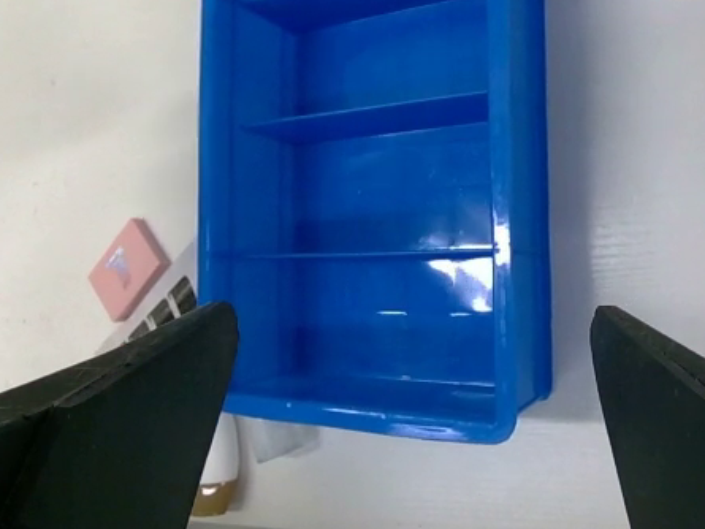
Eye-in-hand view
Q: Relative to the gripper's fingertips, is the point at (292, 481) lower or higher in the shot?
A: lower
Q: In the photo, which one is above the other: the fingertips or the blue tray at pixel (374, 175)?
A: the blue tray at pixel (374, 175)
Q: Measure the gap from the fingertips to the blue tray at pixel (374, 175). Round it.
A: 11 in
